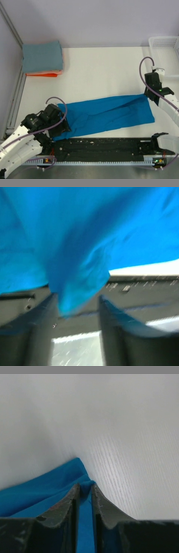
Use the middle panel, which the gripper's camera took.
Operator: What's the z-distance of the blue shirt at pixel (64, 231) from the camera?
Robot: 7.4 inches
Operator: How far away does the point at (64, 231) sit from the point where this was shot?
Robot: 7.4 inches
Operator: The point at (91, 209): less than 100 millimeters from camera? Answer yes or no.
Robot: no
